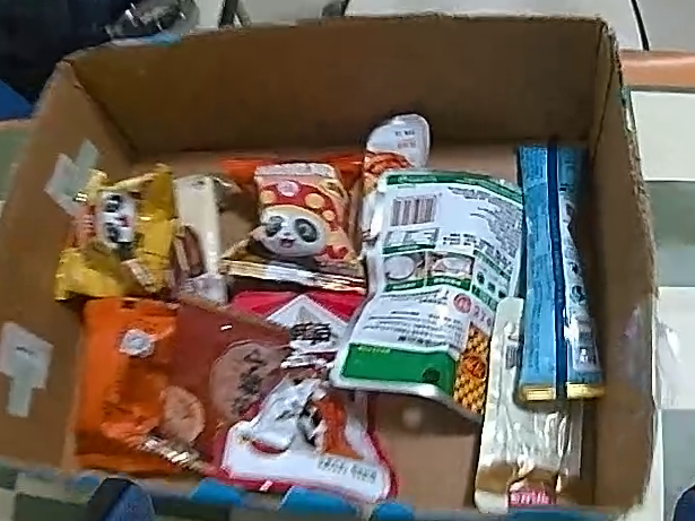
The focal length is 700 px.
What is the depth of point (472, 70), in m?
0.38
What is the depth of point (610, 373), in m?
0.33
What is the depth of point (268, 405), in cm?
32.6
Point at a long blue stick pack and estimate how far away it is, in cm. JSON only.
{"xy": [556, 272], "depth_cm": 35.7}
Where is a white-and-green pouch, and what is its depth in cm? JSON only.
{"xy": [434, 278], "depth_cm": 35.8}
